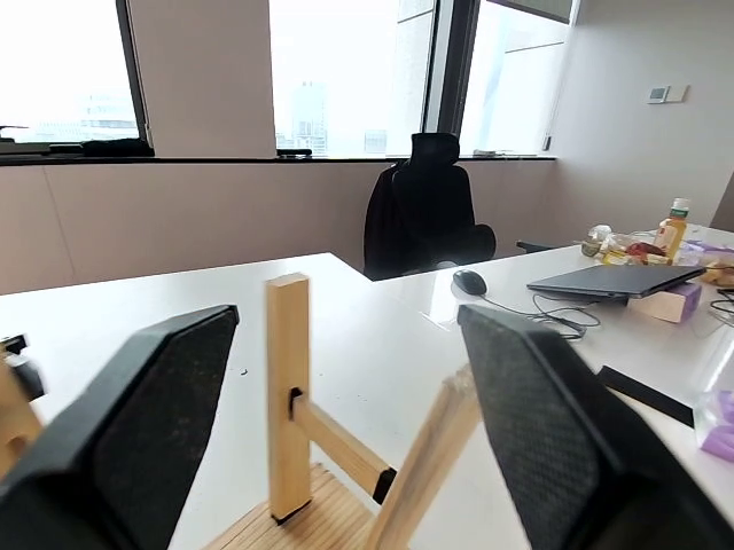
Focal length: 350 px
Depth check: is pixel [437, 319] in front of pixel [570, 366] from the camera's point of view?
no
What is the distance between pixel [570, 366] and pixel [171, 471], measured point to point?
Roughly 8 cm.
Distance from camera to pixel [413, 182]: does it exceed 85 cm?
yes
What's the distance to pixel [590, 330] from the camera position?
It's about 68 cm away.
